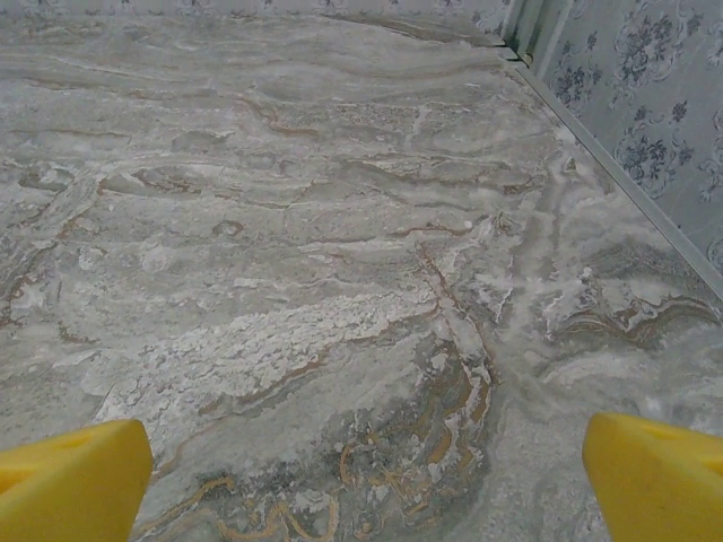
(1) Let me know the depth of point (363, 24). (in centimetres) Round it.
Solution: 39 cm
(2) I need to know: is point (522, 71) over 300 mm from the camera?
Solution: yes
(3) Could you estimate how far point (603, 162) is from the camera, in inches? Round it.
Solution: 11 in
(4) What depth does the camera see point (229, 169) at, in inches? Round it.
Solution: 10 in
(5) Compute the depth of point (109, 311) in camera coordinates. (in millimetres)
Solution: 183 mm
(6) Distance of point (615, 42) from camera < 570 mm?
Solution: yes
